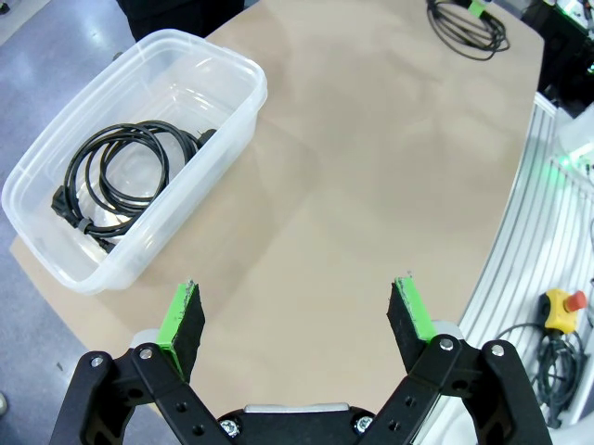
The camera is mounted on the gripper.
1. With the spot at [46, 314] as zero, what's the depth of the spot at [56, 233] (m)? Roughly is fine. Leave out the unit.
-0.82
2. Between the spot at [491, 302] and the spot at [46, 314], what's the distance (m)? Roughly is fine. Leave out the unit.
1.64
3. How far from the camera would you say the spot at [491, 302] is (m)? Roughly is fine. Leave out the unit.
0.57
